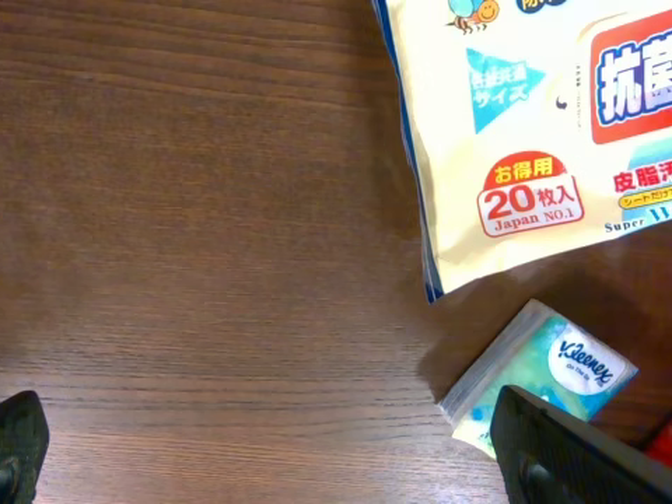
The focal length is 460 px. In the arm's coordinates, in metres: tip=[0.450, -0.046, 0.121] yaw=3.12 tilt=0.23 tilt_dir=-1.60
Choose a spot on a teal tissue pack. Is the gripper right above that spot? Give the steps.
Teal tissue pack: pixel (546, 357)
Going straight down, the gripper lands at: (271, 264)
Gap right in the image ≈ 0.125 m
Gap up in the image ≈ -0.036 m
Image right, in the arm's axes = (cos(yaw), sin(yaw)) = (cos(3.12), sin(3.12)) = (-1.000, 0.022)
Image up, in the arm's axes = (-sin(yaw), cos(yaw)) = (-0.022, -1.000)
Move = gap right × image right + gap up × image up = 0.125 × (-1.000, 0.022) + (-0.036) × (-0.022, -1.000) = (-0.124, 0.039) m
Target = tip + move = (0.450, -0.046) + (-0.124, 0.039) = (0.326, -0.007) m
Distance to move = √((-0.124)² + 0.039²) = 0.130 m
Lined up (within 0.02 m)? 0.130 ≥ 0.02, so no
